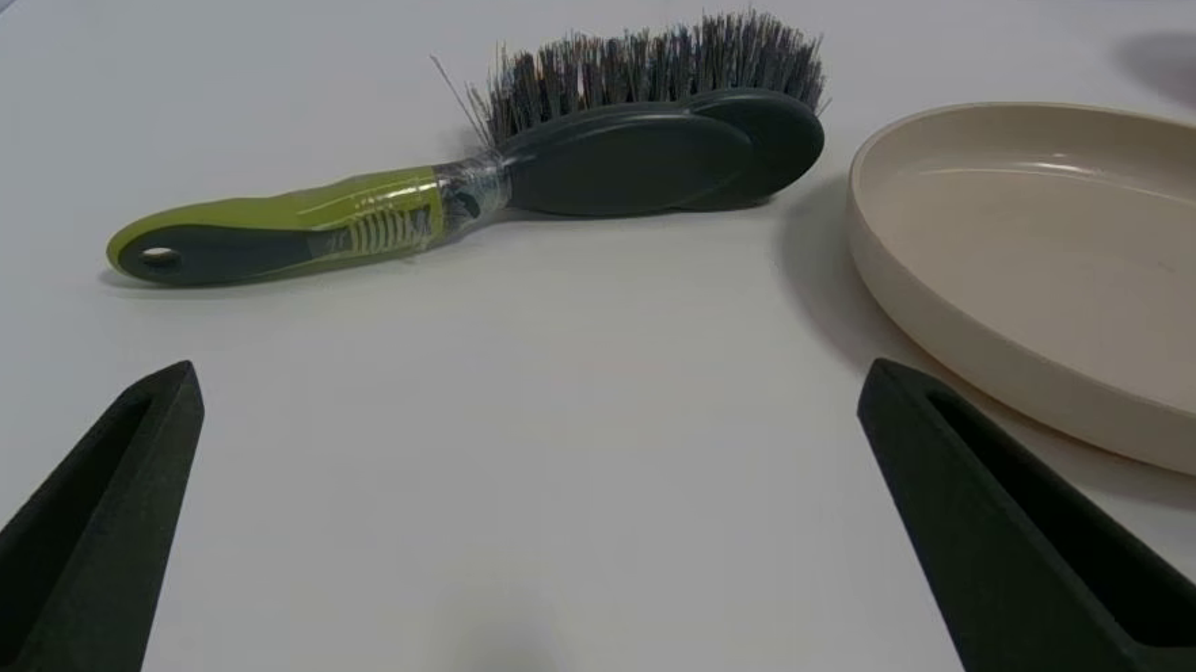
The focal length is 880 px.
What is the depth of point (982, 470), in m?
0.10
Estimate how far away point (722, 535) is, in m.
0.23
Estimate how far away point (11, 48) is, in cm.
48.1
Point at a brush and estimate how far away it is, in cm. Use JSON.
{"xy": [642, 122], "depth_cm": 32.5}
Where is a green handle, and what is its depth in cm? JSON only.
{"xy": [225, 241], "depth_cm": 29.8}
